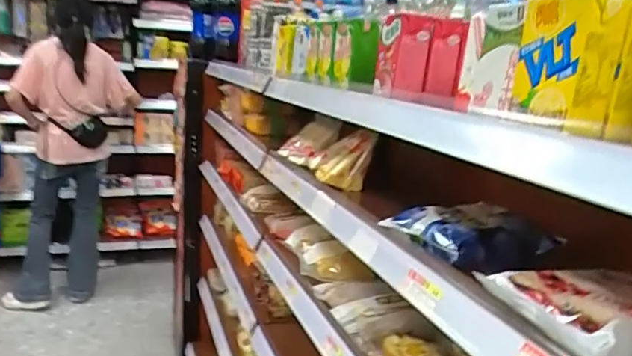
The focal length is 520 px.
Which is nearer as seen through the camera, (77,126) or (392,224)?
(392,224)

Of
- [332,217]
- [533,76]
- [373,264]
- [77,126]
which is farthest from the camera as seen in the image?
[77,126]

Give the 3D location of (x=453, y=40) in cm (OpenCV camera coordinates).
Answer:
(17.8, -17.7, 68.8)

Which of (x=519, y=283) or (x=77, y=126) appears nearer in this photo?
(x=519, y=283)

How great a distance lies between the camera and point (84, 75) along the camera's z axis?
245.3 centimetres

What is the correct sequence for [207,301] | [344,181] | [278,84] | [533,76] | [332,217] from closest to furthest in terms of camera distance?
[533,76], [332,217], [344,181], [278,84], [207,301]

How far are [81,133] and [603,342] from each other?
8.599 ft

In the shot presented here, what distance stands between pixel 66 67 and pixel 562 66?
2.523 metres

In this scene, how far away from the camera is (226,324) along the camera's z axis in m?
1.849

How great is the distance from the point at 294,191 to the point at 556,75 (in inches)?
21.97

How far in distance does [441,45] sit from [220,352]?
141.2 cm

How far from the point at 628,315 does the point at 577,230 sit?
1.066 ft

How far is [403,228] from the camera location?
660 millimetres

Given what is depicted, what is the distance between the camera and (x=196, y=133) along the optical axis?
208.5 centimetres

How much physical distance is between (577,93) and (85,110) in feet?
8.660

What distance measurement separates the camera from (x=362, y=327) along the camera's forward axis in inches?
31.61

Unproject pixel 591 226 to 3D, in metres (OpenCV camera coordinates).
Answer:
(0.361, 0.065, 0.698)

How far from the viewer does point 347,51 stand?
81.4cm

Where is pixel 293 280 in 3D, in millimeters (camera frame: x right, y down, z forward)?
(-46, 206, 1022)

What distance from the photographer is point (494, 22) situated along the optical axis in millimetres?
527

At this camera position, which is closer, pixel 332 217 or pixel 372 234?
pixel 372 234

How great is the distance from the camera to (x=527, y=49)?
0.460 meters

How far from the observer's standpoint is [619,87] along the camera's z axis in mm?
439
